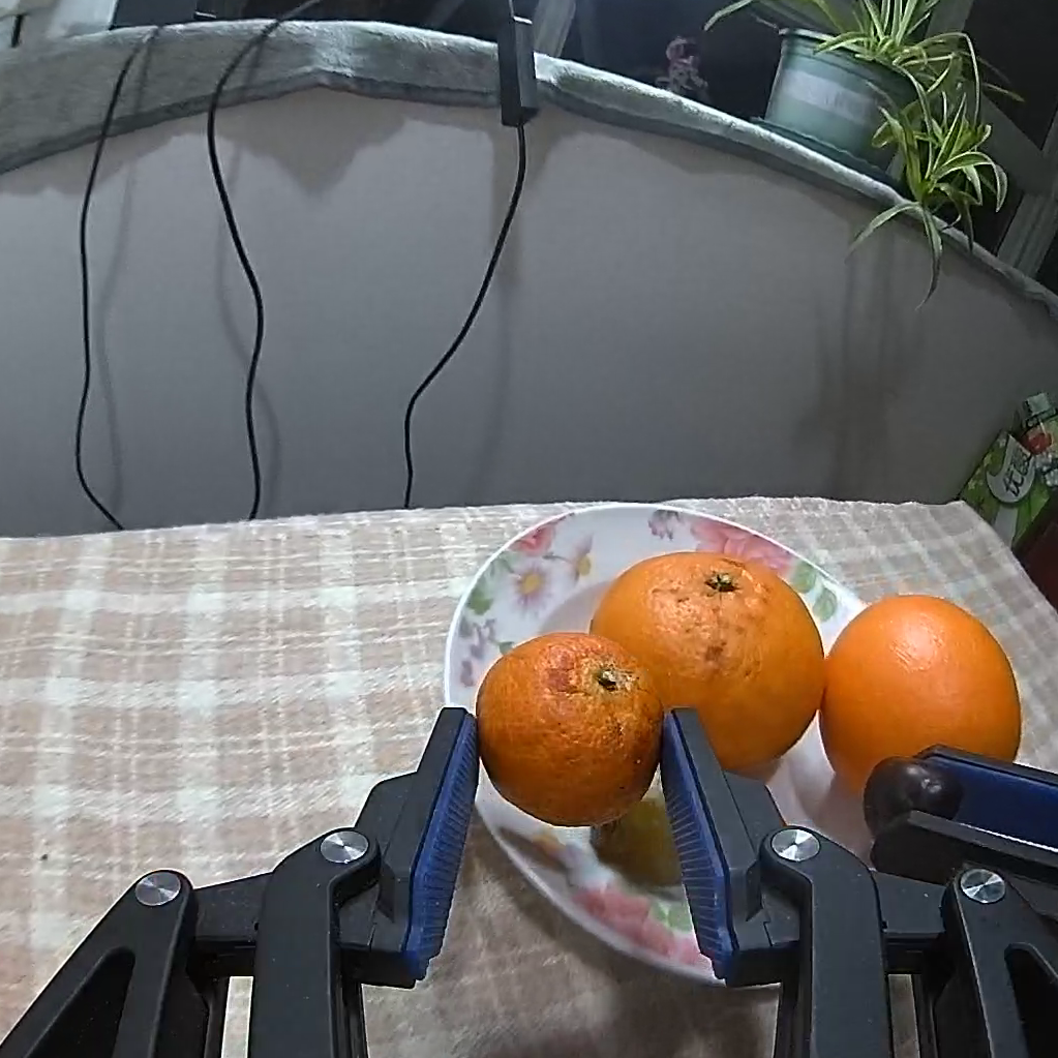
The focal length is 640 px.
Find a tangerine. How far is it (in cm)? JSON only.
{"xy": [570, 729], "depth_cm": 10.7}
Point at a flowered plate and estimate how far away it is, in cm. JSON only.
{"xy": [542, 569], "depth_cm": 21.2}
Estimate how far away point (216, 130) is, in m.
0.241
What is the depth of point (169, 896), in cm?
6.2
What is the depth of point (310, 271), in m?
0.326
